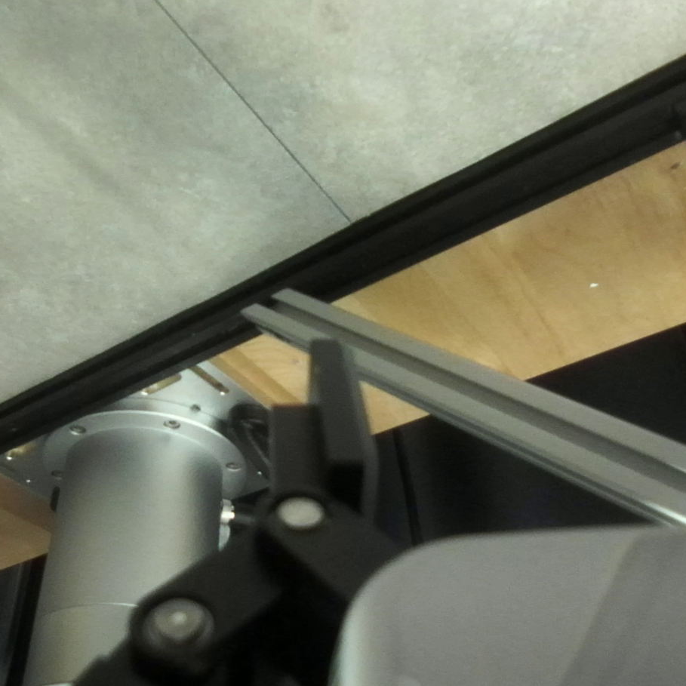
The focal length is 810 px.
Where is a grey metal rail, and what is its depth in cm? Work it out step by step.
Location: (507, 397)
Edge pixels: (513, 452), (539, 387)
Apparent size = sqrt((539 - 513)^2 + (452 - 387)^2) = 70 px
True size: about 2.2 cm
Distance = focal length * true size / apparent size = 810 * 2.2 / 70 = 25.5 cm
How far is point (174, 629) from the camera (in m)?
0.10
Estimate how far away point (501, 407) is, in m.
0.26
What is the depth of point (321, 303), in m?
0.34
